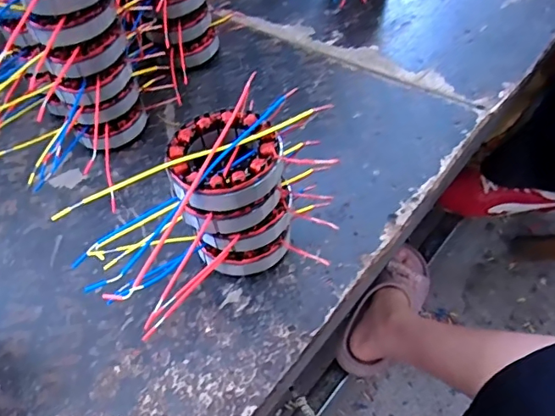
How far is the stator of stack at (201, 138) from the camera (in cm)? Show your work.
Edge pixels: (166, 169), (282, 169)
Real span ≈ 8.8 cm
Span in pixels = 282 - 166 = 116 px
Focal length ≈ 480 px
Distance = focal length · real span / span in pixels = 480 · 8.8 / 116 = 36.4 cm
